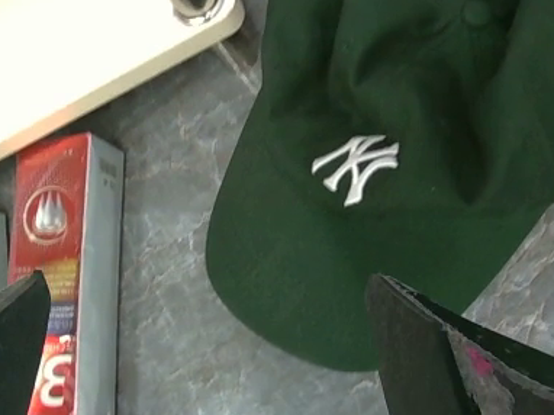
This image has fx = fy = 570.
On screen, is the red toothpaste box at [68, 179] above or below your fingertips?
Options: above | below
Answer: above
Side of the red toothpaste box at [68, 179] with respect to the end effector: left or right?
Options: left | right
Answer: left
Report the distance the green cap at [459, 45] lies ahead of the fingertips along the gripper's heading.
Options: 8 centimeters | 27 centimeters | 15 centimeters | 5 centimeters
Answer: 15 centimeters
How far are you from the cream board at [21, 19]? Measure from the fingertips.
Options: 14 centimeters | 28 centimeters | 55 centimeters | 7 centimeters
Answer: 28 centimeters
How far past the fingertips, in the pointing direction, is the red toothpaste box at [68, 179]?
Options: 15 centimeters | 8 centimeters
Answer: 15 centimeters
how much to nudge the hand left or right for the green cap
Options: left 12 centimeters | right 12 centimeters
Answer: right 12 centimeters
